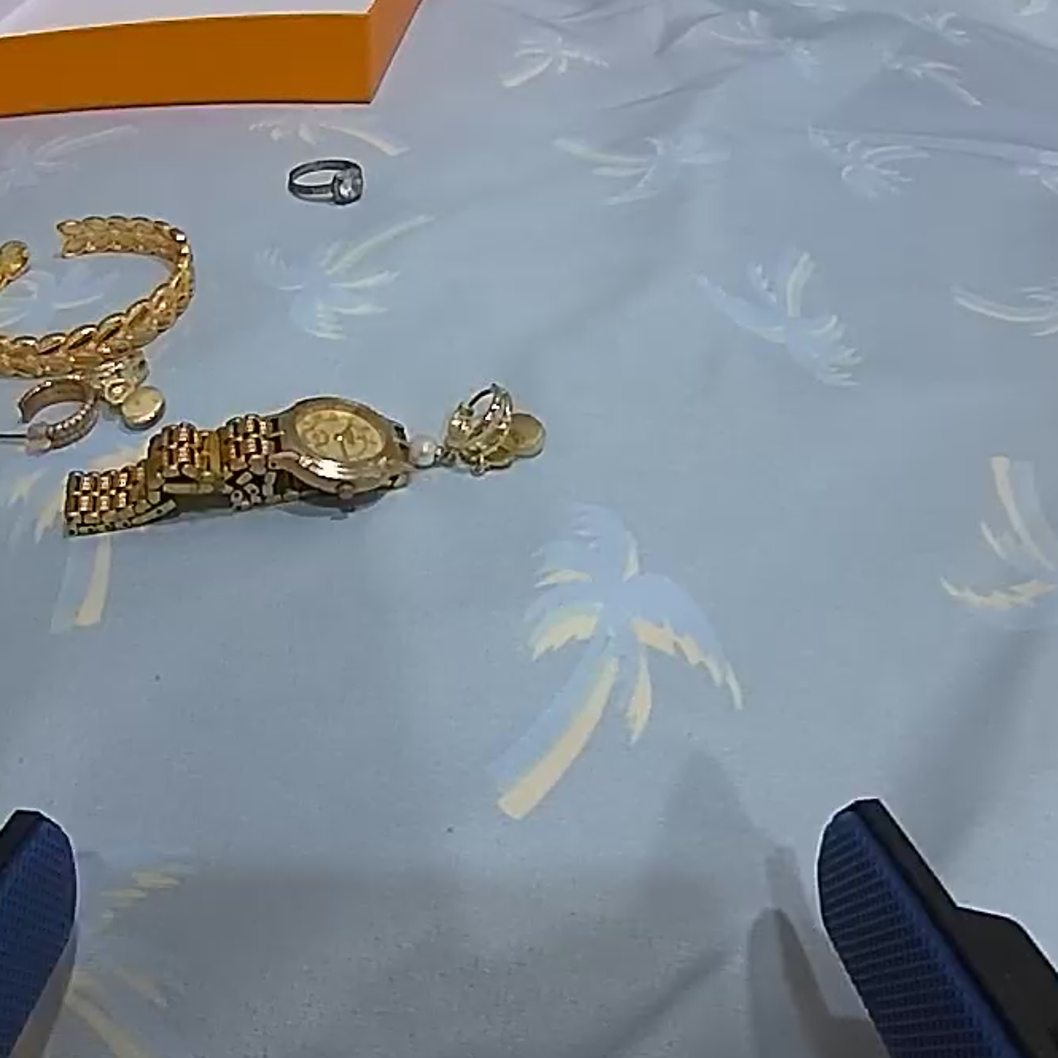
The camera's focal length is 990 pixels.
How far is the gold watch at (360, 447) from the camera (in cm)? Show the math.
Actual span ~ 9.1 cm
Endpoints: (67, 480), (542, 427)
Span in pixels = sqrt((542 - 67)**2 + (480 - 427)**2) = 478 px
Depth = focal length * actual span / span in pixels = 990 * 9.1 / 478 = 18.8 cm
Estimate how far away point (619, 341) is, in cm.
20.7
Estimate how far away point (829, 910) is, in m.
0.109
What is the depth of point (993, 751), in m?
0.138
